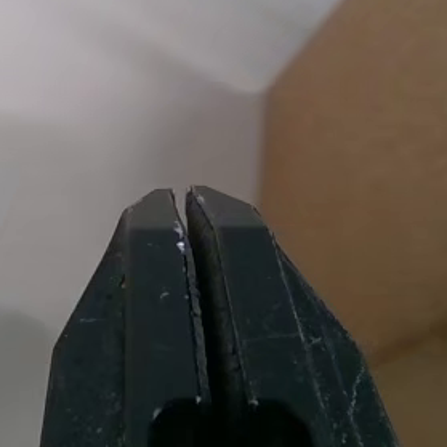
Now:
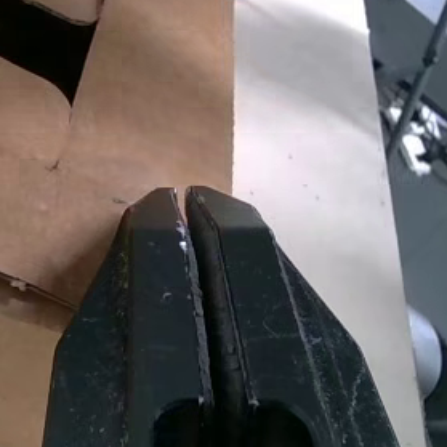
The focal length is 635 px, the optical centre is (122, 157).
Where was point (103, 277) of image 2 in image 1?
on the gripper
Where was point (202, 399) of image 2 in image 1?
on the gripper
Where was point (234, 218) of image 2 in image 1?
on the gripper
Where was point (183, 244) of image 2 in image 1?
on the gripper
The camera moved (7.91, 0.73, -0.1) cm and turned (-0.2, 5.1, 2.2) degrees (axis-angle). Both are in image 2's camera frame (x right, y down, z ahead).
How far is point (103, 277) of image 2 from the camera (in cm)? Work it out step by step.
In image 1: it moves with the camera, so can't triangulate
Estimated depth ≈ 7.3 cm
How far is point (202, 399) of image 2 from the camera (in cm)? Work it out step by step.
In image 1: it moves with the camera, so can't triangulate
Estimated depth ≈ 5.8 cm
